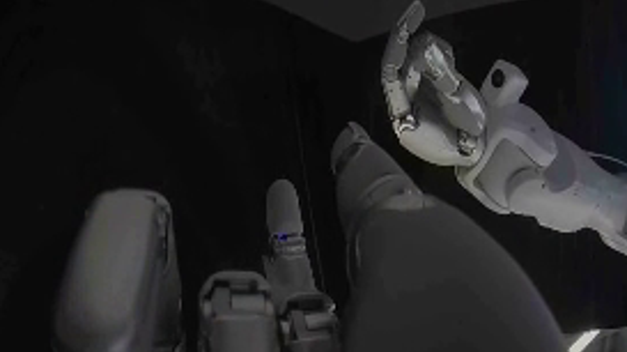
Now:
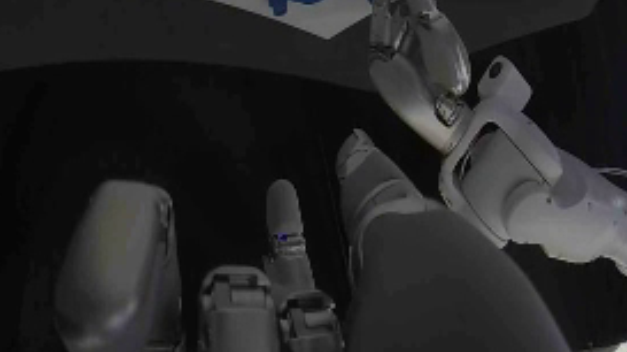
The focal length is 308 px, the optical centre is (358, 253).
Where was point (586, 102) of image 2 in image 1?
[569, 87]
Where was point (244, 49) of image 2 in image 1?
out of view
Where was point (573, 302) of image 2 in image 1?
[539, 283]
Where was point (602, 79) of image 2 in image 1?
[587, 67]
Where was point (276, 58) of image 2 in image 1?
out of view
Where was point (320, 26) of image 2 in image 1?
out of view
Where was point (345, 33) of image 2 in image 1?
out of view
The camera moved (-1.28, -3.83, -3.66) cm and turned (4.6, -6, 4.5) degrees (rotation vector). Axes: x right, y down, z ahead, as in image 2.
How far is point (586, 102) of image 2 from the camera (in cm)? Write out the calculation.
Match in image 1: (569, 87)
Lens distortion: too large to triangulate
Depth by eye ≈ 102.6 cm
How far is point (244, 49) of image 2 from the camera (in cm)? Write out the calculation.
Match in image 1: out of view, so can't triangulate
Depth by eye ≈ 38.3 cm
